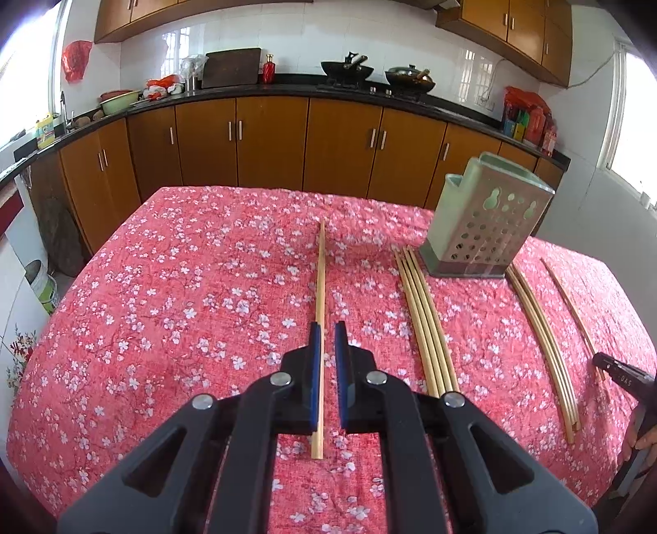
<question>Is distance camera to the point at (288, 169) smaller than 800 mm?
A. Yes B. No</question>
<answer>B</answer>
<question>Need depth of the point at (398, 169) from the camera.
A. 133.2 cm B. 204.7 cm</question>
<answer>A</answer>
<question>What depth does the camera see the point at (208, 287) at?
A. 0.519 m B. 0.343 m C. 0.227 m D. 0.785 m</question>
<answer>C</answer>
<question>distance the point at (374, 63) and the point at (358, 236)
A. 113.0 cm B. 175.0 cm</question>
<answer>B</answer>
